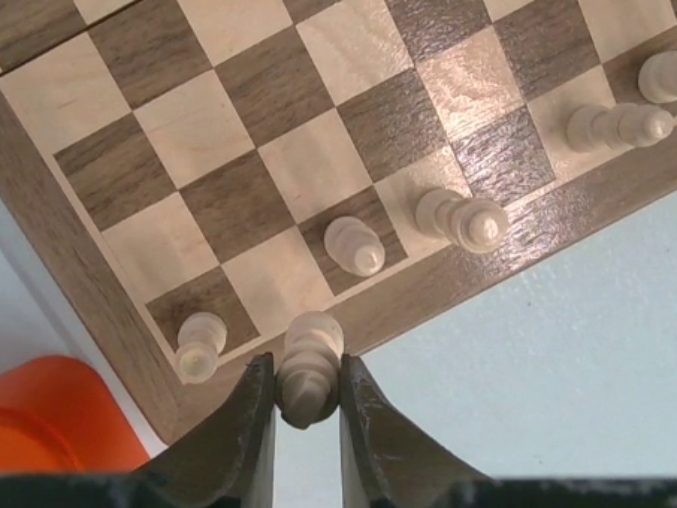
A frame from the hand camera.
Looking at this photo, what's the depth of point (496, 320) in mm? 250
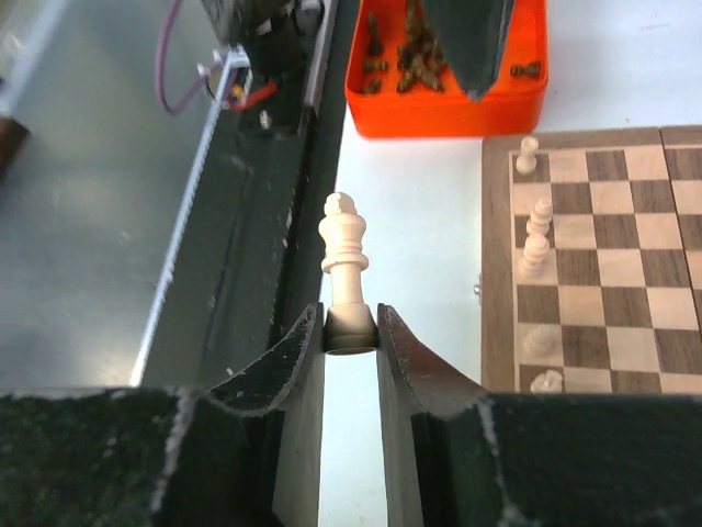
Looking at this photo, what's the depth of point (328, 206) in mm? 147
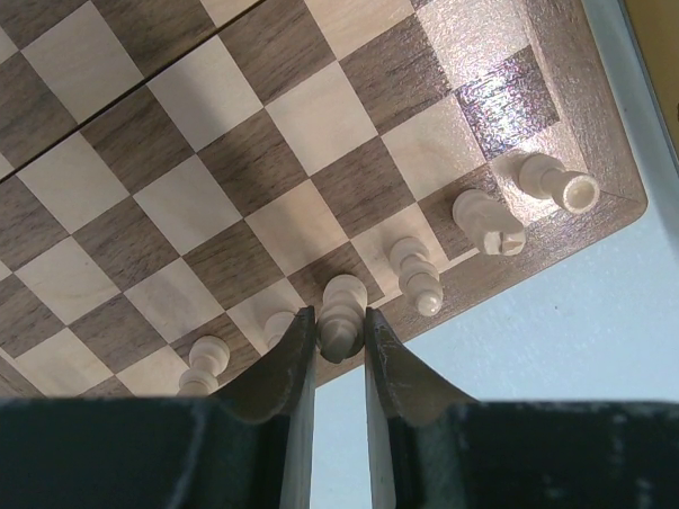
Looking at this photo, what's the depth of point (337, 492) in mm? 263
